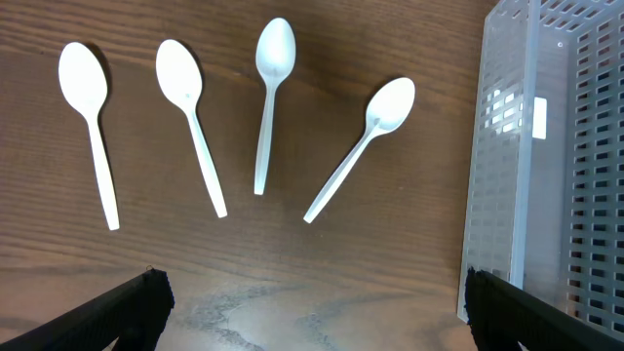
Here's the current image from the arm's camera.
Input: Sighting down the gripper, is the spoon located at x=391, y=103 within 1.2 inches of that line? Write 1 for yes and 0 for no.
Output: 0
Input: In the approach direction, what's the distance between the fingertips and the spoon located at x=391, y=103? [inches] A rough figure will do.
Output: 9 inches.
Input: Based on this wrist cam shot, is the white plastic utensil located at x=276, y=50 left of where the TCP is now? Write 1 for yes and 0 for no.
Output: 1
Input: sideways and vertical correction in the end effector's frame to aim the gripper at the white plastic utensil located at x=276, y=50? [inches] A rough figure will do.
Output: 1 inch left, 2 inches up.
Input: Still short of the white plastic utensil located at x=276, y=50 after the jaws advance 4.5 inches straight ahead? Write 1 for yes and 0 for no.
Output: 1
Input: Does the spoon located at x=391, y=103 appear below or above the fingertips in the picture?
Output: The spoon located at x=391, y=103 appears above the fingertips in the picture.
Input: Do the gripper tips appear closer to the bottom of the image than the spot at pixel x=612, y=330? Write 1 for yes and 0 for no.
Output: 0.
